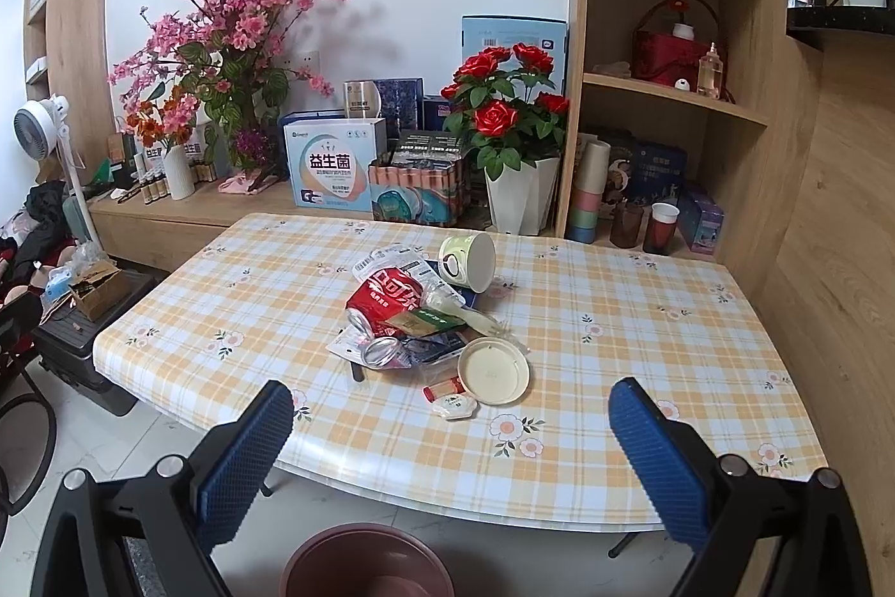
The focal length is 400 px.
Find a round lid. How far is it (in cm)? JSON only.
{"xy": [494, 369], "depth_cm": 49.7}
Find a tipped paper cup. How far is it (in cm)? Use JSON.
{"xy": [468, 260], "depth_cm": 53.8}
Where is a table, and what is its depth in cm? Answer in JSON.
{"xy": [580, 453], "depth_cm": 39.7}
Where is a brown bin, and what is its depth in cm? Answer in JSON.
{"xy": [367, 594], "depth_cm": 58.4}
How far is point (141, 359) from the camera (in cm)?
48.1
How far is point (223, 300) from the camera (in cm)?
62.5
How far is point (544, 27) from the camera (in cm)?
82.8
